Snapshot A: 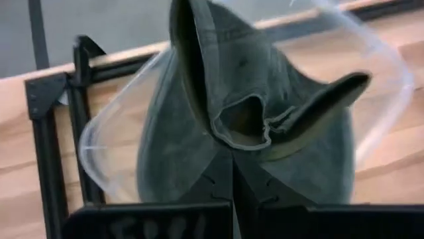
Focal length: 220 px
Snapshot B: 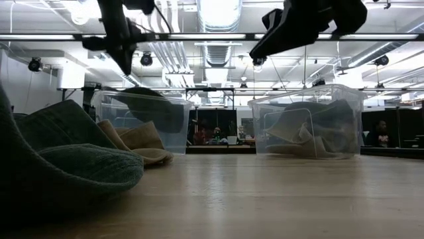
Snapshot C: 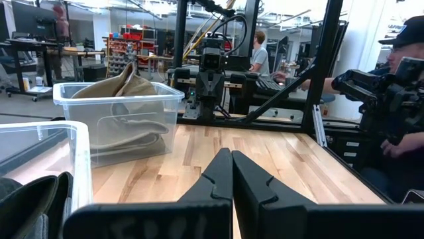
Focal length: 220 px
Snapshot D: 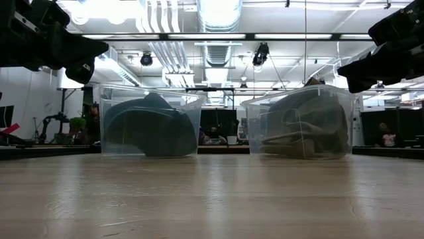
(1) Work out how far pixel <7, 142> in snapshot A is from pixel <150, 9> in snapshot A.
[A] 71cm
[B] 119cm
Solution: B
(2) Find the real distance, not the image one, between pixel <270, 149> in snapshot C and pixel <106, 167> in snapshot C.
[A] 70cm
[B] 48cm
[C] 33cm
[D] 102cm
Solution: C
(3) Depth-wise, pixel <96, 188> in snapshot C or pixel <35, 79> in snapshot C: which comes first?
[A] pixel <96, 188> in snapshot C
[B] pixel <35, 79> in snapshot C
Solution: A
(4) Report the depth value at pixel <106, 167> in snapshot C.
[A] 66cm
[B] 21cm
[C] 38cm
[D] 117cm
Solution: C
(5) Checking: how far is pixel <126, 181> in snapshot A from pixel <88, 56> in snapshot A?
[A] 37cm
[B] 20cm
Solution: B
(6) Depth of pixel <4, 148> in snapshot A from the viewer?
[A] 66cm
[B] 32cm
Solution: B
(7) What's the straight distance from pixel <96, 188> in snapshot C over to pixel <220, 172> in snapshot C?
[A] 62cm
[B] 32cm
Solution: B
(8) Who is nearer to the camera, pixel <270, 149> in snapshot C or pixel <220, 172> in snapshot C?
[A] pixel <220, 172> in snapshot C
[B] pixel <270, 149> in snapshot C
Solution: A
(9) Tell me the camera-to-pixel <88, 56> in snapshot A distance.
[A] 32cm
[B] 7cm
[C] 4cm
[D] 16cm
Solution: A
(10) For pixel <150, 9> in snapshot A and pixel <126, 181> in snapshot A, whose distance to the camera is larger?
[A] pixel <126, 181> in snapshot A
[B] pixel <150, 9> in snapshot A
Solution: B
